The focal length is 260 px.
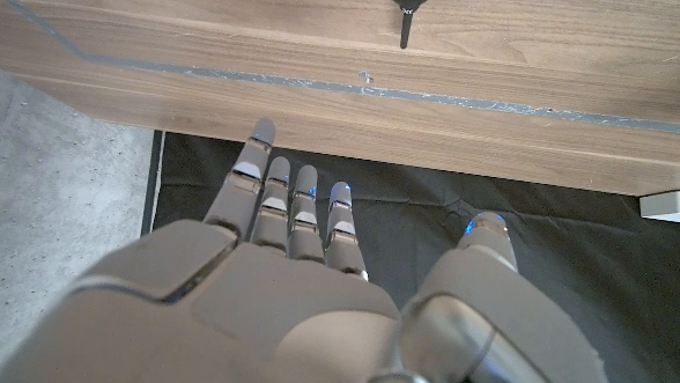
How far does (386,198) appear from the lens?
613mm

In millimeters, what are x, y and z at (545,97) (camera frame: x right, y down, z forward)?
(257, -108, 326)

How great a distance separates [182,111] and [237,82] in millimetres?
197

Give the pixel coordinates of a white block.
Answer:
(672, 204)

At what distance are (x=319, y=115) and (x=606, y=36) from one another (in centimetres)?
34.6

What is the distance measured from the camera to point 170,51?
1.127 feet

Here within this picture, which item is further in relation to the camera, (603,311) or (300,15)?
(603,311)

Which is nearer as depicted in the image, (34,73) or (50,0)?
(50,0)

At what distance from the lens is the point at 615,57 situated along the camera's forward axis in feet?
0.847

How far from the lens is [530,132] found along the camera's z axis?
0.403 metres

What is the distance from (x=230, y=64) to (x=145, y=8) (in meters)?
0.096

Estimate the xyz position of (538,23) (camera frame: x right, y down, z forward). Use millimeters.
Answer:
(179, -139, 238)

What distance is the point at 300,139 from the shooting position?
21.73 inches

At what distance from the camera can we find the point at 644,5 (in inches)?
8.28

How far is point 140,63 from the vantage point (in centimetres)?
37.7

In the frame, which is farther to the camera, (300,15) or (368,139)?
(368,139)

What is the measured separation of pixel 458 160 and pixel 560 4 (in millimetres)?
340

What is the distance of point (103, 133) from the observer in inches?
25.18
